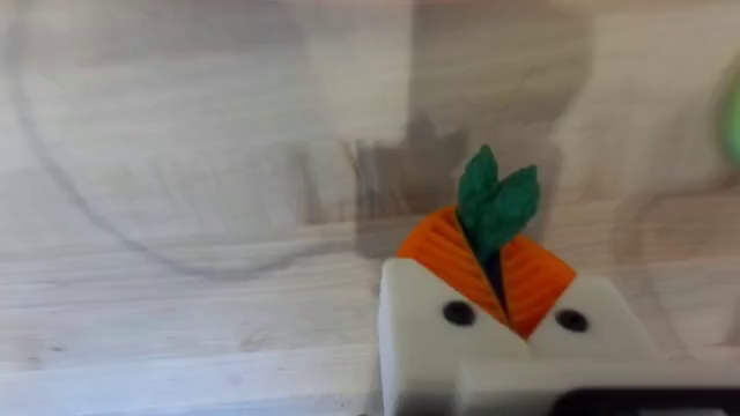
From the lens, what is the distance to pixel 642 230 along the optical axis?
244mm

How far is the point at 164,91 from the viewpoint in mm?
197

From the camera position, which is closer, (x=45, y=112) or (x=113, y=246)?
(x=45, y=112)

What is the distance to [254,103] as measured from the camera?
20.2 cm

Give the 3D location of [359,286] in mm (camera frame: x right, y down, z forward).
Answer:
(-5, 45, 259)

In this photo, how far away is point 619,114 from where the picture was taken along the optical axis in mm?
209

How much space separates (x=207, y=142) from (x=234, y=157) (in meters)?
0.014

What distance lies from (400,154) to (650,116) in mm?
125

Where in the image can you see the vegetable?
(497, 199)

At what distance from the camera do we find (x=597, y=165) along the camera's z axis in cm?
22.3

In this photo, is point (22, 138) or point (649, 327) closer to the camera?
point (22, 138)

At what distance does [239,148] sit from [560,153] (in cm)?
16.5

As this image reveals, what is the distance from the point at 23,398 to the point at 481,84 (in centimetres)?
36.5

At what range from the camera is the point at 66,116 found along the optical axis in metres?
0.202

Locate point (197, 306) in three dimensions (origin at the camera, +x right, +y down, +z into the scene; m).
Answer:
(-0.106, 0.059, 0.263)

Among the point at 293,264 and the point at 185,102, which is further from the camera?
the point at 293,264

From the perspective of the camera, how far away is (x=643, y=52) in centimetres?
19.4

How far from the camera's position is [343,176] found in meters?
0.223
